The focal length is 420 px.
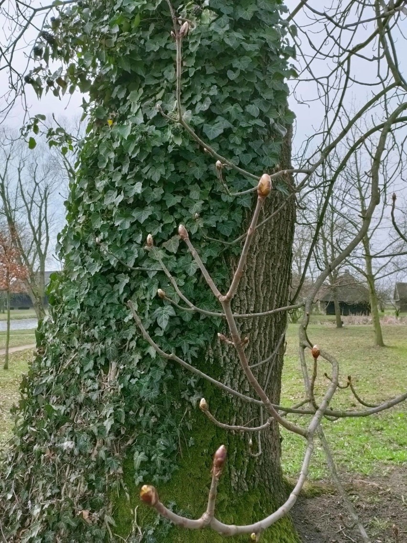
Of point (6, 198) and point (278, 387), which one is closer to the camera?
point (278, 387)

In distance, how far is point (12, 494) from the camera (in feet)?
8.28

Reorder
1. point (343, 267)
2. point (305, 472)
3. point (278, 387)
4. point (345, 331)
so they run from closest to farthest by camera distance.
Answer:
point (305, 472) → point (278, 387) → point (343, 267) → point (345, 331)

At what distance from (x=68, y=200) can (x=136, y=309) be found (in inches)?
39.4

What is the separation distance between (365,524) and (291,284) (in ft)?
5.70

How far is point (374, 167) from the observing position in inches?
110

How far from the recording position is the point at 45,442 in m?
2.51

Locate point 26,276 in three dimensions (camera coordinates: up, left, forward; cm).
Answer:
(-15, 485, 1154)

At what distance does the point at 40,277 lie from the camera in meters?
15.7

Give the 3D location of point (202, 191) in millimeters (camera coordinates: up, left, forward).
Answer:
(457, 7, 2426)

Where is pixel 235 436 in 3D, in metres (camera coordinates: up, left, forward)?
(-0.95, -0.18, 2.43)

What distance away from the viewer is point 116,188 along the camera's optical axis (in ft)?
8.23

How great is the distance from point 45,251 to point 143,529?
1360 cm

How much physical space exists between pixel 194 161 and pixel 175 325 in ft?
3.10

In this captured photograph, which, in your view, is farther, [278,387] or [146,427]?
[278,387]

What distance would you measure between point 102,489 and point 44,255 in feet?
44.1

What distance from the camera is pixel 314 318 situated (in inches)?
890

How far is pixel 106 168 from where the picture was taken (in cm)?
256

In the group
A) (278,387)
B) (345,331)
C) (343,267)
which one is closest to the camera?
(278,387)

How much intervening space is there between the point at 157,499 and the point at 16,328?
71.9 feet

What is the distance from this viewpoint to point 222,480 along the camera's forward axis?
2375mm

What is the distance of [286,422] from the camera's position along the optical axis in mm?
1238
